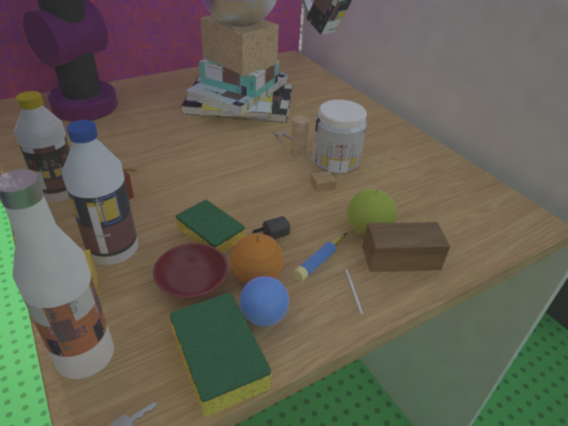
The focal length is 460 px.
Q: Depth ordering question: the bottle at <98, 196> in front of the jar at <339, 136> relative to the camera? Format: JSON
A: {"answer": true}
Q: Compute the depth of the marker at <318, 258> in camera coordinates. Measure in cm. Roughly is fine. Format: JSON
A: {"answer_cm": 60}
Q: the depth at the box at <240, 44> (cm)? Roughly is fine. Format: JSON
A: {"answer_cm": 83}
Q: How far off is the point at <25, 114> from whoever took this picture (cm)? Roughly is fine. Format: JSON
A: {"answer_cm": 62}
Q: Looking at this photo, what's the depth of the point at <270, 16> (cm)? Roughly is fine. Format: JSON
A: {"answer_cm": 114}
